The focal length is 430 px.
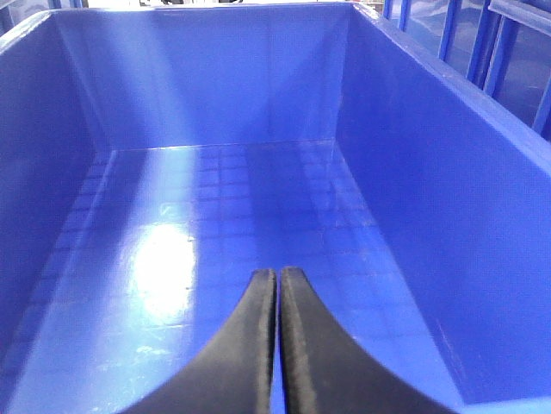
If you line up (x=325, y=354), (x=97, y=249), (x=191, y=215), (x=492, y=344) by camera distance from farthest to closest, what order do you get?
(x=191, y=215), (x=97, y=249), (x=492, y=344), (x=325, y=354)

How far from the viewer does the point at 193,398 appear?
62 millimetres

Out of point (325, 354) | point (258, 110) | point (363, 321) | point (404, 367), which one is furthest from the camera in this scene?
point (258, 110)

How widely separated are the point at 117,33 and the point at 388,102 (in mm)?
299

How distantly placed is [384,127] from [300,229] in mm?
124

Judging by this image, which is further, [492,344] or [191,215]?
[191,215]

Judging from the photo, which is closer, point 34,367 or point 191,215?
point 34,367

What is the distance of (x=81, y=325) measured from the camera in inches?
12.87

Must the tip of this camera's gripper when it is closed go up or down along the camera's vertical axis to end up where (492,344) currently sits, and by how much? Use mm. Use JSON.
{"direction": "down", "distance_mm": 54}

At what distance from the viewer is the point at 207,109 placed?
20.74 inches

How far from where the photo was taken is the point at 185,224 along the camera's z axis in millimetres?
426

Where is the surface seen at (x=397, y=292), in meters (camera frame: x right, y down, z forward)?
(0.099, 0.080, 0.350)

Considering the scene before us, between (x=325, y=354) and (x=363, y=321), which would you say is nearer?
(x=325, y=354)

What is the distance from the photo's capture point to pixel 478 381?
0.26 meters

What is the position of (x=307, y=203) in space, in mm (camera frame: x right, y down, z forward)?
(34, 10, 451)

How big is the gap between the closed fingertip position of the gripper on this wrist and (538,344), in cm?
15.8

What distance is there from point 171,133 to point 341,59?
0.743 ft

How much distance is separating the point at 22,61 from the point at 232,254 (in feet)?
0.82

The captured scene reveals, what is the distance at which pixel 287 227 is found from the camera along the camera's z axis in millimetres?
420

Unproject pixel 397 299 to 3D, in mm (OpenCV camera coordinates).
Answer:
(97, 84, 344)

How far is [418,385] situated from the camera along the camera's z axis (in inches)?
11.08

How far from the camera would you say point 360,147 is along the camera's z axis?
46.2cm

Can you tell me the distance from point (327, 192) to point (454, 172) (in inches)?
7.88

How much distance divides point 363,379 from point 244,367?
19mm

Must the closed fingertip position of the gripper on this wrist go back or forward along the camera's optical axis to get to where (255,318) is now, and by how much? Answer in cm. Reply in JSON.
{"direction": "back", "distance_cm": 3.1}

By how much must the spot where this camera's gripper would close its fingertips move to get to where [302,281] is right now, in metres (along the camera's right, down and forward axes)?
(0.007, -0.008, -0.012)

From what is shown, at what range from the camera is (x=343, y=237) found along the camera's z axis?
1.333 ft
